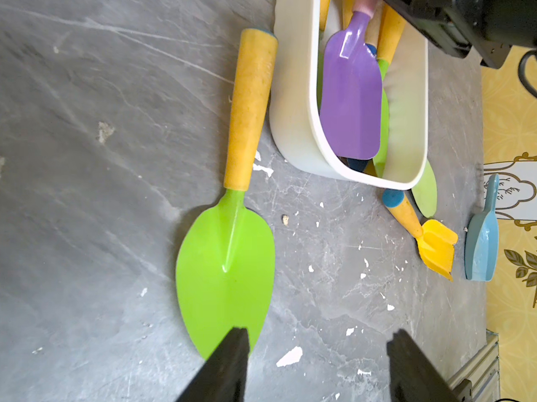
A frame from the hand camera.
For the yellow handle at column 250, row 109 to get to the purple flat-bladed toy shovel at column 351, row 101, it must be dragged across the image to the right.
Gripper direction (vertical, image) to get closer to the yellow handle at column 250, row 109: up.
